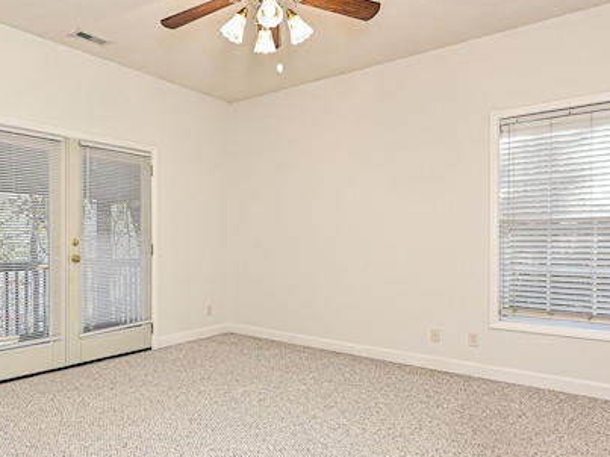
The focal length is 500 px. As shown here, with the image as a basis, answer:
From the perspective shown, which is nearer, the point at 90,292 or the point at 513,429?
the point at 513,429

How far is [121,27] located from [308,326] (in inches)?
121

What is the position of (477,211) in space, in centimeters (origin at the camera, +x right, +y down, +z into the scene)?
(131, -12, 404)

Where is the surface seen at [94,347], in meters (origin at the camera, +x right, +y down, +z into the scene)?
(-1.81, 1.02, 4.05)

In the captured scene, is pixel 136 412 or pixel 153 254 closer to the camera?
pixel 136 412

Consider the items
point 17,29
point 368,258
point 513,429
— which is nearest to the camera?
point 513,429

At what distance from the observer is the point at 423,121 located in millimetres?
4319

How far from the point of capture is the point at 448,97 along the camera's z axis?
13.8ft

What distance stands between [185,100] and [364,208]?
6.96 ft

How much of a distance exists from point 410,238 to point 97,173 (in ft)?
8.97

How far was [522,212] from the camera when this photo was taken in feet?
12.9

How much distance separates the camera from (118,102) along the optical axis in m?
4.36

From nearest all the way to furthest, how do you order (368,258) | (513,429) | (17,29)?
(513,429), (17,29), (368,258)

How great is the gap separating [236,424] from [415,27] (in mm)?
3013

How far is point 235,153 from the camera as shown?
5.53 m

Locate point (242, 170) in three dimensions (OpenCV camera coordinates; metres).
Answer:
(-0.69, -0.63, 5.45)

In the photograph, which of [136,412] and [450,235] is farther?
[450,235]

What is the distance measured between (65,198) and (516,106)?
3523 millimetres

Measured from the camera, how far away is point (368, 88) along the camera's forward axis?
4.62m

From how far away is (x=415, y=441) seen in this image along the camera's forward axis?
2623 mm

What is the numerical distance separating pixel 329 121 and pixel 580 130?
204cm

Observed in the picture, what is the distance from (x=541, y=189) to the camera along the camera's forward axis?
3.85 m

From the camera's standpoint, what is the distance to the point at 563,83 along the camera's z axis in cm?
374
